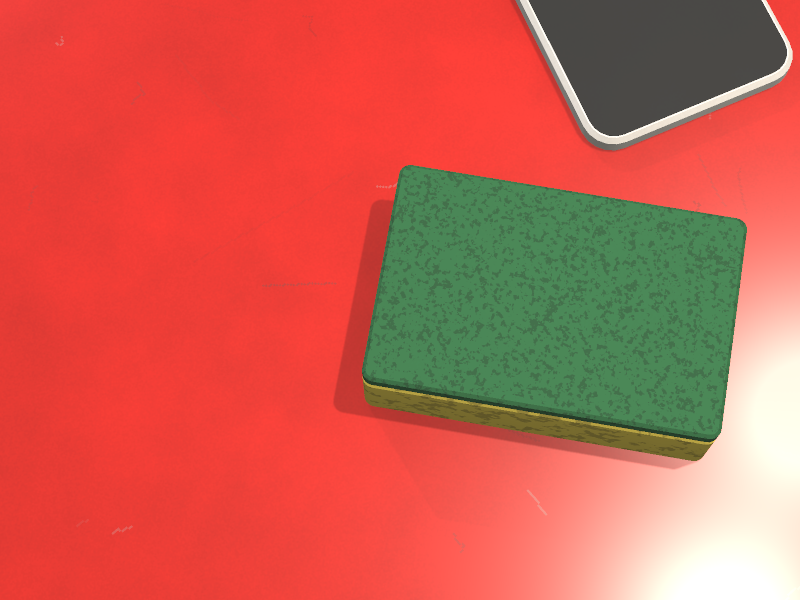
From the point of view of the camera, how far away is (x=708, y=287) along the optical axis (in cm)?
50.2

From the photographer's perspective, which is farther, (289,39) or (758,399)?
(289,39)

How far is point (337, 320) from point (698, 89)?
0.132 meters

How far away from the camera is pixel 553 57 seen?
55.0 cm

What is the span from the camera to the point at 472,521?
515 mm

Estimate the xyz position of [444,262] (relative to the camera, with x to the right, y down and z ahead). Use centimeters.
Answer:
(1.3, -1.1, 50.5)

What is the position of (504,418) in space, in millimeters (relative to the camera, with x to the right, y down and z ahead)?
(30, 34, 509)

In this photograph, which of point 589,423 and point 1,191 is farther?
point 1,191

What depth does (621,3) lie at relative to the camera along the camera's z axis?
0.555 metres

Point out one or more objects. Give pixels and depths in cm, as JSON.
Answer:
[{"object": "sponge", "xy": [555, 313], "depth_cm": 50.0}]

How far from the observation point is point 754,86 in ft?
1.796

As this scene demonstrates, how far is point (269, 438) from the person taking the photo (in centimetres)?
52.3

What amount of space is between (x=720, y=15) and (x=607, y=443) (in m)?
0.141

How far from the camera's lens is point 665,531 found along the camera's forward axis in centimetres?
51.4

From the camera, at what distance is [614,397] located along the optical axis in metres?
0.493

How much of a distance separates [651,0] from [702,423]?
14.3 cm

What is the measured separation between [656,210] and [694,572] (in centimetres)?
10.5

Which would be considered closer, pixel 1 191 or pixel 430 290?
pixel 430 290
